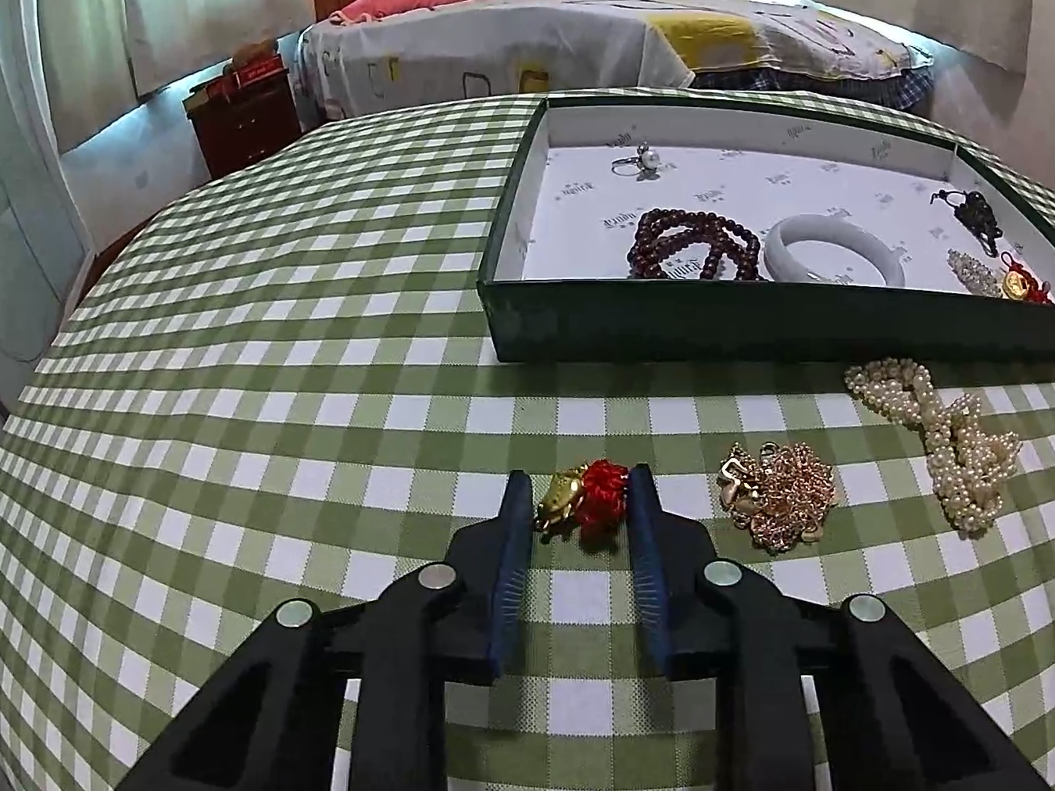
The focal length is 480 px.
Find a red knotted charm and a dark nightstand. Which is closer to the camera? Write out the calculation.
Red knotted charm: pixel (602, 506), depth ≈ 11.8 cm
Dark nightstand: pixel (242, 129), depth ≈ 141.9 cm
Comparison: 11.8 < 141.9
Closer to the camera: red knotted charm
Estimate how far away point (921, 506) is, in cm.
11.8
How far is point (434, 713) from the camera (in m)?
0.049
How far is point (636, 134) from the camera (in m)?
0.296
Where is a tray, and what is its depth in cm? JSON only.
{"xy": [559, 295], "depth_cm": 14.1}
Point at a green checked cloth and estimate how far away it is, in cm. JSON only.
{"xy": [277, 404], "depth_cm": 15.7}
